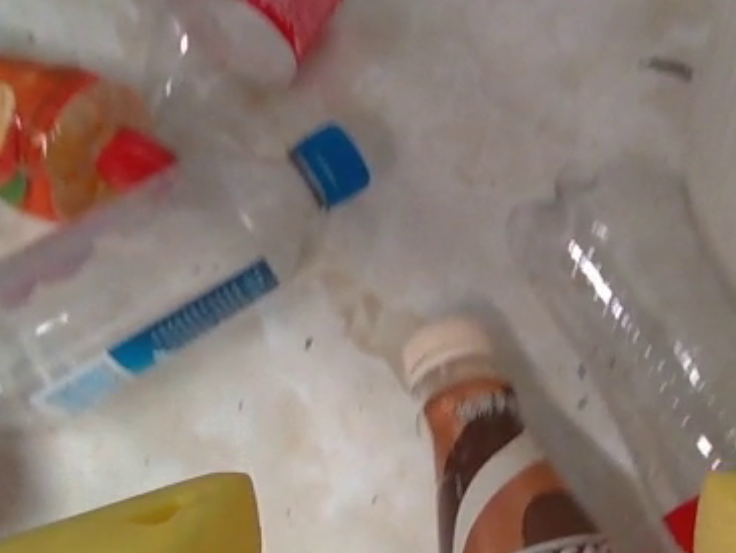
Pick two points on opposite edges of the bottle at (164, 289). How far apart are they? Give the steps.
Physical size ≈ 5.8 cm
Opposite edges: (113, 204), (194, 338)
Size in the image = √((194 − 113)² + (338 − 204)²) = 157 px
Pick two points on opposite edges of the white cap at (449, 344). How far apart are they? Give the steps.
Physical size ≈ 3.2 cm
Opposite edges: (402, 363), (484, 331)
Size in the image = √((484 − 402)² + (363 − 331)²) = 88 px
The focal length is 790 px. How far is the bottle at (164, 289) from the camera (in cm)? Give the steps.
Depth = focal length × physical size ÷ size in the image = 790 × 5.8 ÷ 157 = 29.2 cm
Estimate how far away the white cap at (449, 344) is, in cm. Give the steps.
Depth = focal length × physical size ÷ size in the image = 790 × 3.2 ÷ 88 = 28.7 cm
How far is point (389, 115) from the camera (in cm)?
36.6
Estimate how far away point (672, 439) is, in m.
0.274
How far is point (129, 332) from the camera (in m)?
0.278
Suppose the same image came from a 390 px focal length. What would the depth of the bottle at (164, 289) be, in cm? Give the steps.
Depth = focal length × physical size ÷ size in the image = 390 × 5.8 ÷ 157 = 14.4 cm
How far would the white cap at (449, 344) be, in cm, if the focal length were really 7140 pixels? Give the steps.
Depth = focal length × physical size ÷ size in the image = 7140 × 3.2 ÷ 88 = 259.6 cm
